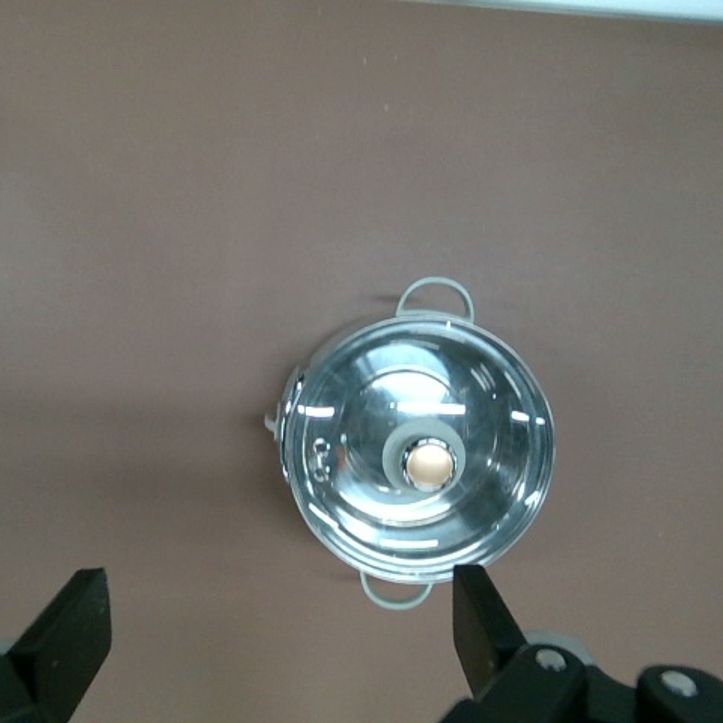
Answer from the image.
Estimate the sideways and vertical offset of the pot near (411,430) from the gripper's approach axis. 9.1 cm to the right and 3.4 cm down
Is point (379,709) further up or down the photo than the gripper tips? down
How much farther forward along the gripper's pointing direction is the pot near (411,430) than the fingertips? approximately 32.7 cm
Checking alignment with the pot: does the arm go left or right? right
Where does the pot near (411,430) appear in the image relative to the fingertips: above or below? above
